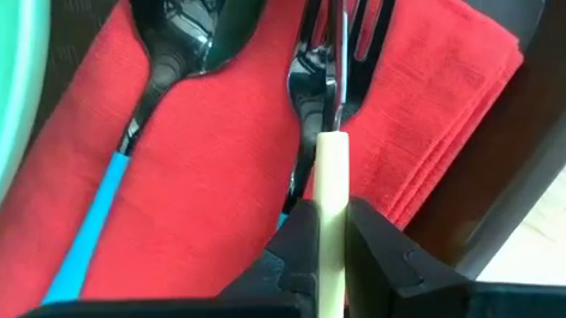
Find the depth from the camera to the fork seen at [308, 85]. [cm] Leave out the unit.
12
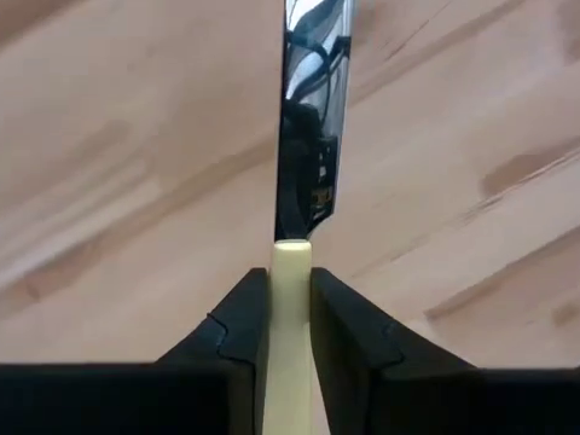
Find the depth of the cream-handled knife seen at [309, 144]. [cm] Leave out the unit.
10
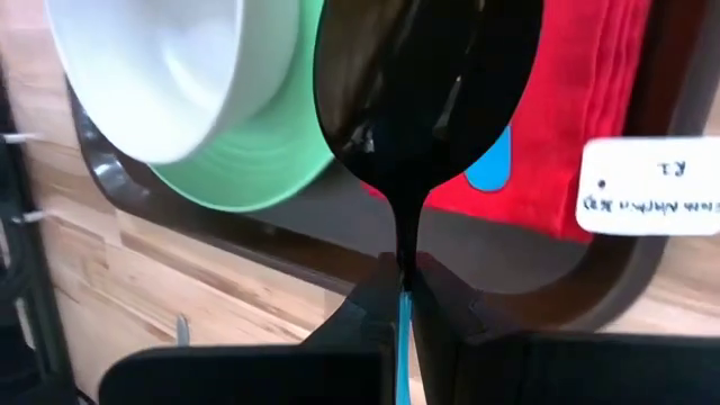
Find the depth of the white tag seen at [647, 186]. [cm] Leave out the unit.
14
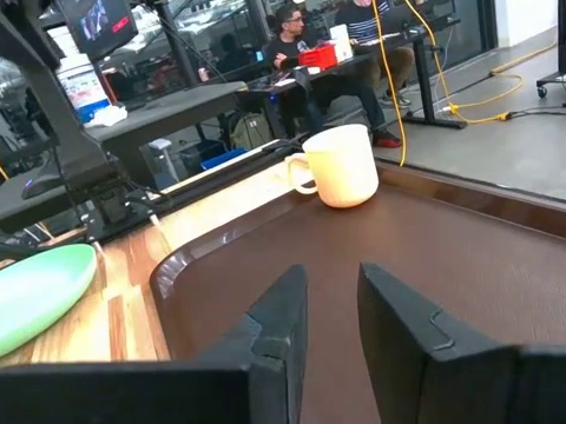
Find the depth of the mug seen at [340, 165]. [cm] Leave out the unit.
48
